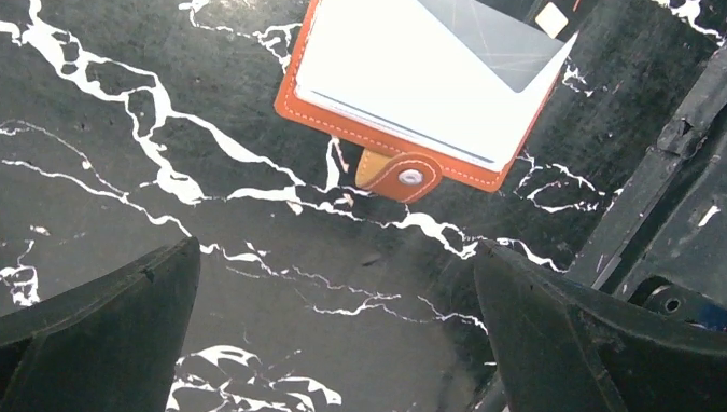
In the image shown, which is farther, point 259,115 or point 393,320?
point 393,320

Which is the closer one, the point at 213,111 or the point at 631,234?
the point at 213,111

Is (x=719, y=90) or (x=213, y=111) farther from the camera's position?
(x=719, y=90)

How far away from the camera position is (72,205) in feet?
0.622

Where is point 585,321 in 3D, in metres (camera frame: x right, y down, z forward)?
(0.040, 0.021, 0.086)

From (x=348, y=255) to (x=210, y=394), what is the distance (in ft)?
0.338

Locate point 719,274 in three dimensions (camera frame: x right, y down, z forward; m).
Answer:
(0.187, 0.036, 0.252)

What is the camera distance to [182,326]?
0.446ft

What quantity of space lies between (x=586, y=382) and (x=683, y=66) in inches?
7.06

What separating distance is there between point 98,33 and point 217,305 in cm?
12.5

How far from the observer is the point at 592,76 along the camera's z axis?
0.201 metres

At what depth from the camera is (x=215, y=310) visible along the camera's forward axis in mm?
217

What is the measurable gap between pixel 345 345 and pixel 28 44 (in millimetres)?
187

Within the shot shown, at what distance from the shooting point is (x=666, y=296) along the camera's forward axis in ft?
0.821

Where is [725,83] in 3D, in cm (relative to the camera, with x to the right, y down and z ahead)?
(16.3, -5.5, 21.5)

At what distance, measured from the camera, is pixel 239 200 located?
0.199 metres

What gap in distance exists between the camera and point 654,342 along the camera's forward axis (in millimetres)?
70

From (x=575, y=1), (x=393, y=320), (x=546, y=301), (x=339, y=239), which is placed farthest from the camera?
(x=393, y=320)

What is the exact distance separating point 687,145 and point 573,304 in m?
0.176

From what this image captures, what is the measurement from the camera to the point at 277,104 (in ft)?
0.599

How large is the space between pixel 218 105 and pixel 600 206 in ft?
0.590

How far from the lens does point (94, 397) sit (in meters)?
0.087

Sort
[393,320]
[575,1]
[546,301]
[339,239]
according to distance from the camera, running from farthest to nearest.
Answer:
[393,320], [339,239], [575,1], [546,301]
